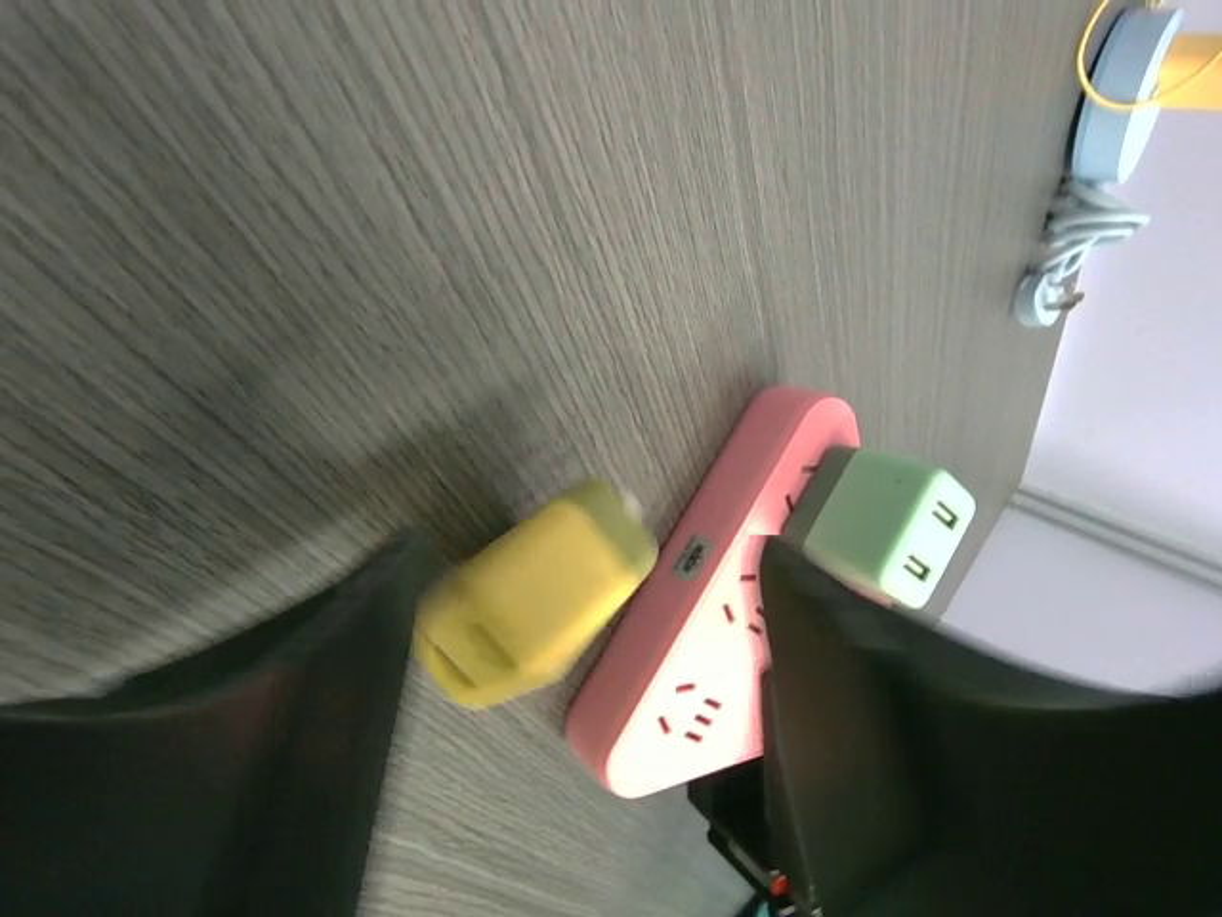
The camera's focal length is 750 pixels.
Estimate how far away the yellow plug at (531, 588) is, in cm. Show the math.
True size ≈ 3.1 cm
Edge pixels: (497, 540), (580, 657)
Apparent size = √((580 - 497)² + (657 - 540)²) = 143 px
Distance from the camera = focal length · true size / apparent size = 750 · 3.1 / 143 = 16.3 cm
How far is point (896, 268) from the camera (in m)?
0.327
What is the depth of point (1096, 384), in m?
0.791
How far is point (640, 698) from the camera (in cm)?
23.1
